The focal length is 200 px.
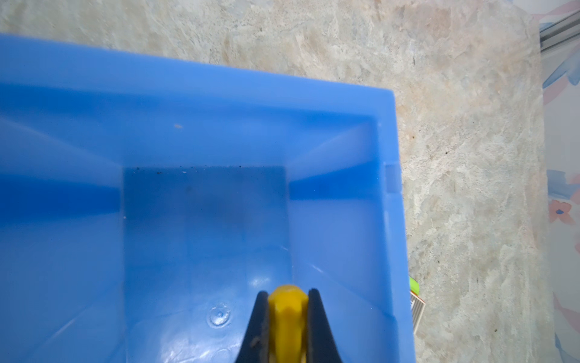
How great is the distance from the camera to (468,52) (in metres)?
0.291

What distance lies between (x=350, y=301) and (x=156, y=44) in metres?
0.217

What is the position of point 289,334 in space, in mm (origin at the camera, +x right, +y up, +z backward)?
(1, -47, -69)

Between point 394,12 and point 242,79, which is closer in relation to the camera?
point 242,79

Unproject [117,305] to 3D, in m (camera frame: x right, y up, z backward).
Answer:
(-0.112, -0.075, -0.135)

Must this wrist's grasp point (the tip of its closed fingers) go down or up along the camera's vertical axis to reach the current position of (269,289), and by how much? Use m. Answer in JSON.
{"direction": "down", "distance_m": 0.033}

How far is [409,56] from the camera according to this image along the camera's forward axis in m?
0.252

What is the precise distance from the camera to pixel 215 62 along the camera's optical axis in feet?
0.571

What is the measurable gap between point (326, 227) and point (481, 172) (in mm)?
299

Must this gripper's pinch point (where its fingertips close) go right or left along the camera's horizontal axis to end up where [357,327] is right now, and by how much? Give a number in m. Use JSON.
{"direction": "right", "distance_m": 0.037}

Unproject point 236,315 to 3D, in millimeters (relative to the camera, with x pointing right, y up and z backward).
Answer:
(-40, -99, -166)

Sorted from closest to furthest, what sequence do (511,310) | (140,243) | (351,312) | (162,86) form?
(162,86)
(351,312)
(140,243)
(511,310)

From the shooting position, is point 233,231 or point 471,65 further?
point 471,65

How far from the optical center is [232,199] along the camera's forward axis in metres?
0.169

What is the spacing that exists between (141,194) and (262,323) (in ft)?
0.432

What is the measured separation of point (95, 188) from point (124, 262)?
5.7 centimetres

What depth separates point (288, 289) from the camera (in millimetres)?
86

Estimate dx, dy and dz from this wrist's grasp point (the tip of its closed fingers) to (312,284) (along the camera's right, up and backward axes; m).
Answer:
(0.020, -0.017, -0.054)

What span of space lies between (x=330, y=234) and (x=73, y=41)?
0.215 metres

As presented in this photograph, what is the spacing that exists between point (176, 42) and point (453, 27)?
1.172 feet

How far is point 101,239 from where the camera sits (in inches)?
4.73

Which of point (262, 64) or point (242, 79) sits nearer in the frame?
point (242, 79)

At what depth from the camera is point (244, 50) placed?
183 millimetres

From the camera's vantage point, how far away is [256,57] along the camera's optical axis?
18.7 centimetres

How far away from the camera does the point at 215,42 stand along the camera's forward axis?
17.5 cm

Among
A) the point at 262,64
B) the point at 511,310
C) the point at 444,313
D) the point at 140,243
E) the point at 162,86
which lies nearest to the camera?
the point at 162,86

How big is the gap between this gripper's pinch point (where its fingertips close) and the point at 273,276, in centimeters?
8.7
